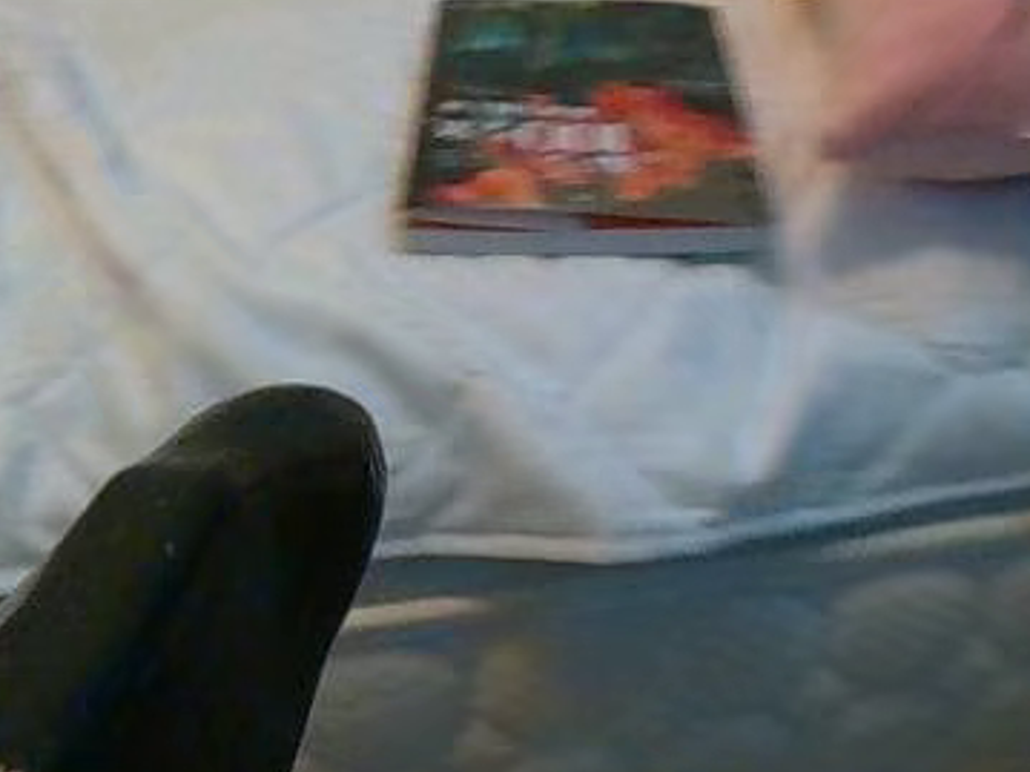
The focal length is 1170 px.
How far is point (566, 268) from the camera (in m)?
0.435
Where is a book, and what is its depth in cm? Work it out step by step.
Location: (583, 130)
Endpoints: (417, 126), (747, 126)
Size in the image = 747 − 417 = 330 px
True size ≈ 13.9 cm
Distance = focal length × true size ÷ size in the image = 1170 × 13.9 ÷ 330 = 49.3 cm
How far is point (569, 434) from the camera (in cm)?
39.7
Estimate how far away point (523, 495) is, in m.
0.389
